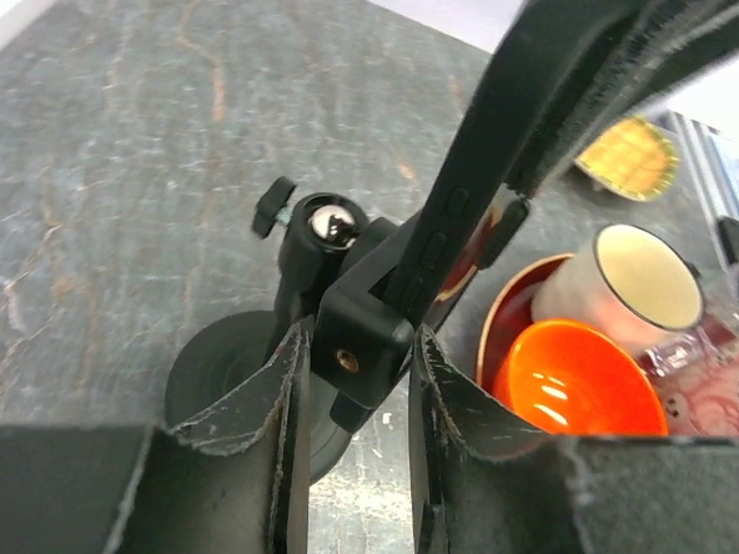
What is the true 3D distance from the phone at (496, 150) to the shiny ball joint at (327, 222)? Answer in cm.
Straight line: 7.8 cm.
From this vantage point, how far off is the shiny ball joint at (327, 222)? Answer in cm.
Roughly 15.5 cm.
What is the depth value of the phone at (496, 150)? Answer in cm.
The camera is 8.6 cm from the phone at (496, 150).
